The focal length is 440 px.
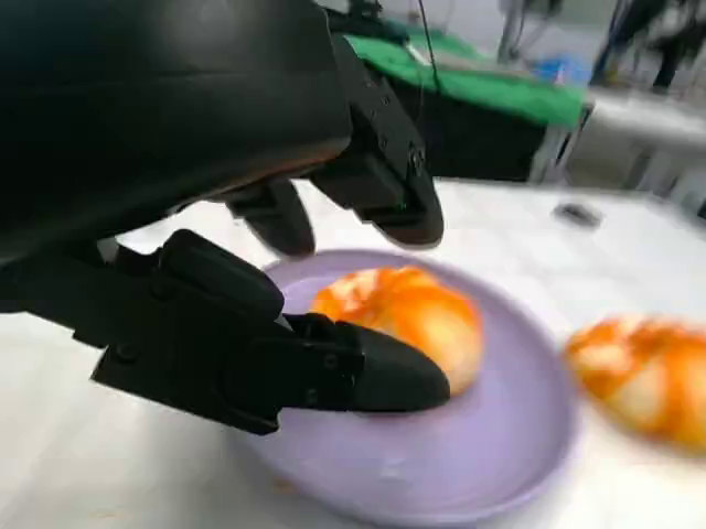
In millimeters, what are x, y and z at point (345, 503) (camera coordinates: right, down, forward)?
(-5, 91, 165)

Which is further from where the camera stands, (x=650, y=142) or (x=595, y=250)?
(x=650, y=142)

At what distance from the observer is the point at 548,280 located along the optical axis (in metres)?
0.394

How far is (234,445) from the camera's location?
205 millimetres

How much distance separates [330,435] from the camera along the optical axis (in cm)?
20.6

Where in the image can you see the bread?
(408, 319)

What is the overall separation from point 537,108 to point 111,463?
81.7 centimetres

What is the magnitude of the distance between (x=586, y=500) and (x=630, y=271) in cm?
30.8

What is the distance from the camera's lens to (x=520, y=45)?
124.5 cm

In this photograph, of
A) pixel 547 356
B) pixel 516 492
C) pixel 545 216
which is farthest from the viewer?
pixel 545 216

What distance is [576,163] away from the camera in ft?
2.817

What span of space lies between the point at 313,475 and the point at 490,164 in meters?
0.760

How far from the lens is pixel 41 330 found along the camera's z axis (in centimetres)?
24.6

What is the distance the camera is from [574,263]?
0.433 meters

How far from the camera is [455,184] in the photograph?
1.861ft

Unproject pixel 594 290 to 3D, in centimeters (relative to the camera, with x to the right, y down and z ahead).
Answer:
(21.5, 2.2, 39.5)

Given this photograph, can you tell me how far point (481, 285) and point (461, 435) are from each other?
0.113 m

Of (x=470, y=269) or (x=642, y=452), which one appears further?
(x=470, y=269)
